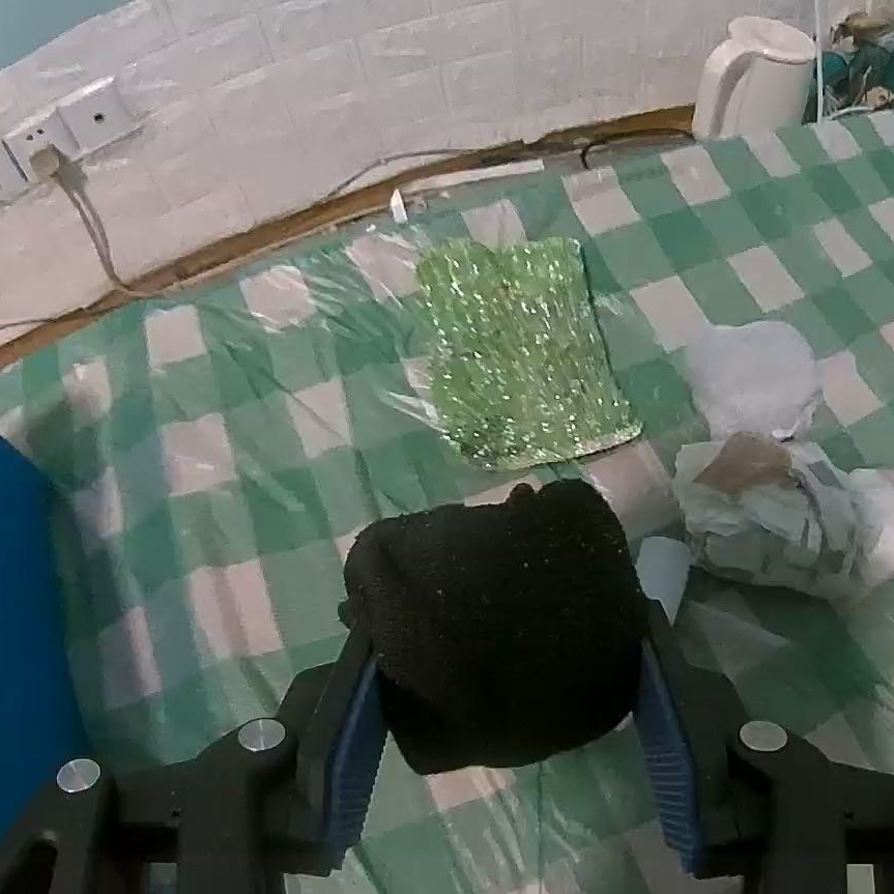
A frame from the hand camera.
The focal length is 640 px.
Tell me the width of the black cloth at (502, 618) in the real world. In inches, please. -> 1.8
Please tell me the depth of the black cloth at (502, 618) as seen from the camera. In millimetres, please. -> 99
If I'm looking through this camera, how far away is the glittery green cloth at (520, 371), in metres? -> 0.255
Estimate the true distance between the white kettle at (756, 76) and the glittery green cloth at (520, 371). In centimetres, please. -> 65.1
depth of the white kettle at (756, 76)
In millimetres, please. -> 642
